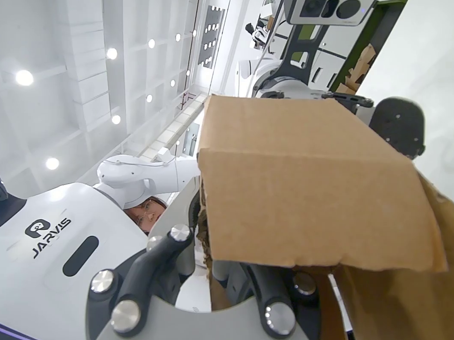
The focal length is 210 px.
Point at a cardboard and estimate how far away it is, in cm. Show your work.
Pixel: (298, 175)
Edge pixels: (203, 180), (421, 186)
Apparent size = √((421 - 203)² + (186 - 180)²) = 218 px
Actual size ≈ 7.2 cm
Distance = focal length · actual size / apparent size = 210 · 7.2 / 218 = 6.9 cm
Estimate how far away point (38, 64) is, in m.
3.08
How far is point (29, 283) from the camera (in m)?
0.27
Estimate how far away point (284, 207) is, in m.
0.07
